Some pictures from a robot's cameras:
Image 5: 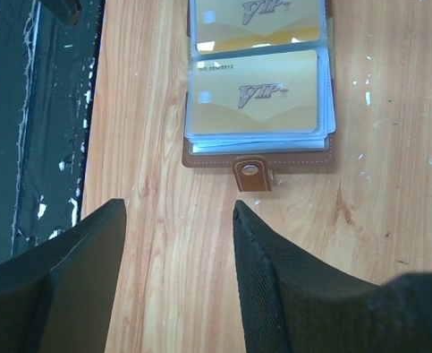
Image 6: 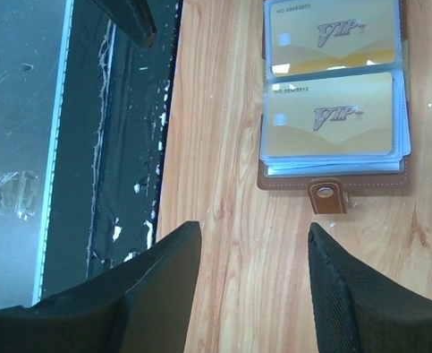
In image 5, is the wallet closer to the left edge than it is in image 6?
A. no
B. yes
B
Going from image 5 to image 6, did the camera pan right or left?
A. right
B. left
B
